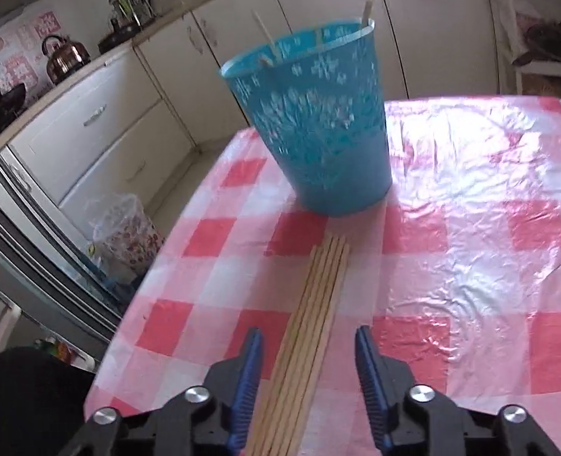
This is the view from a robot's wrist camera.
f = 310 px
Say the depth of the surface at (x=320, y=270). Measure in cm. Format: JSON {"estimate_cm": 25.6}
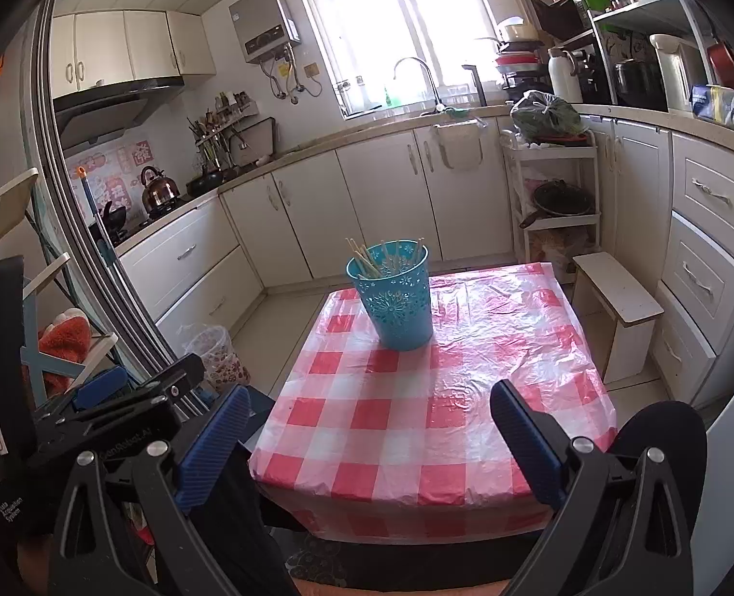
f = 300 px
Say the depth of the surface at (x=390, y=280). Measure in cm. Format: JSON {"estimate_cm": 42.6}
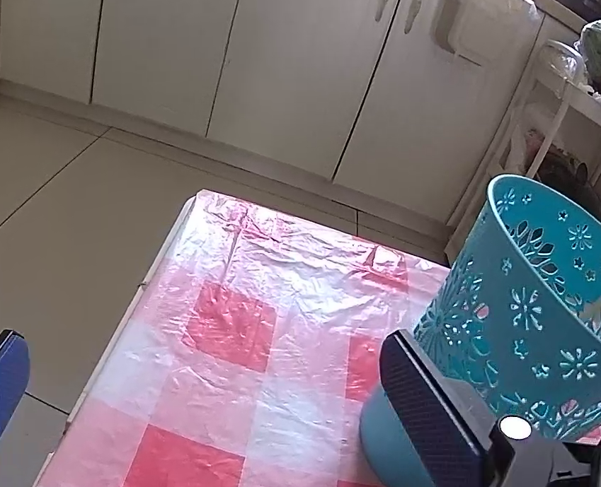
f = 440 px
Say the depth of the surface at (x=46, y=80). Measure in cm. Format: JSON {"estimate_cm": 109.4}
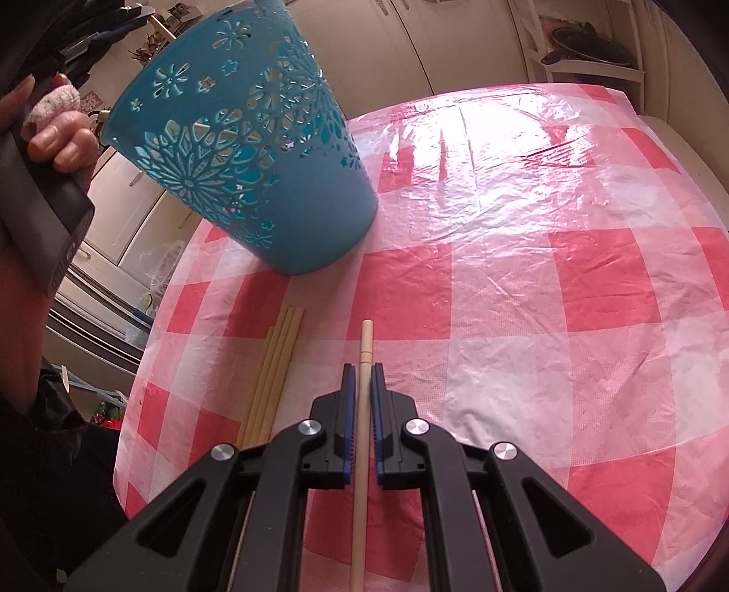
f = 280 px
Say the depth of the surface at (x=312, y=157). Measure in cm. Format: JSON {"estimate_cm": 12.6}
